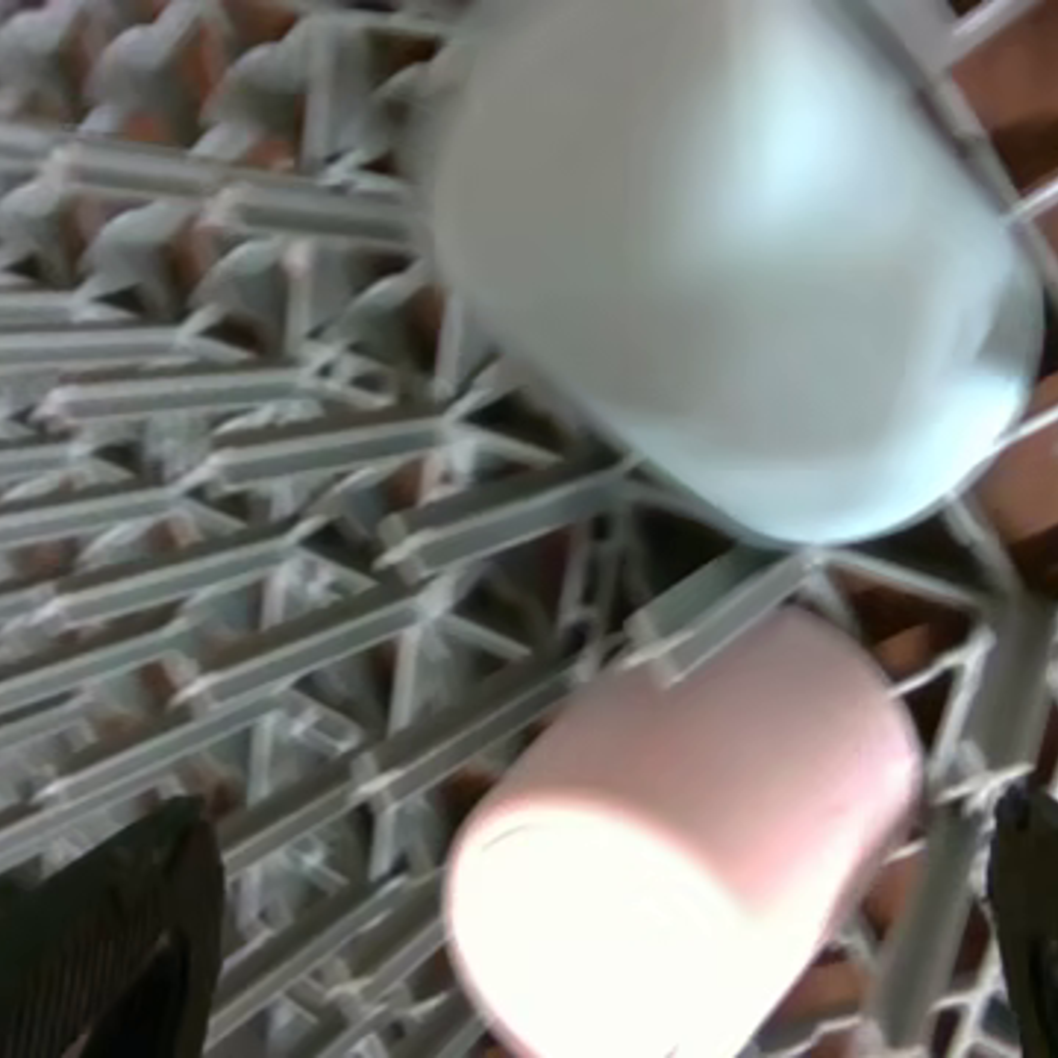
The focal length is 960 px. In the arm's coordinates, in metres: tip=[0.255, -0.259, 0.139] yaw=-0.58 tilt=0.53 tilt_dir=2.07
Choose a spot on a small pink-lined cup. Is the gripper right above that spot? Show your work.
Small pink-lined cup: at (671, 847)
Where the gripper would land: (892, 583)
Gap right in the image ≈ -0.013 m
Gap up in the image ≈ -0.024 m
Image right, in the arm's axes = (cos(yaw), sin(yaw)) = (cos(-0.58), sin(-0.58)) = (0.836, -0.548)
Image up, in the arm's axes = (-sin(yaw), cos(yaw)) = (0.548, 0.836)
Move = gap right · image right + gap up · image up = -0.013 · (0.836, -0.548) + (-0.024) · (0.548, 0.836) = (-0.024, -0.013) m
Target = tip + move = (0.255, -0.259) + (-0.024, -0.013) = (0.231, -0.272) m
Length of the move = √((-0.024)² + (-0.013)²) = 0.027 m
Lined up (within 0.02 m)? 0.027 ≥ 0.02, so no
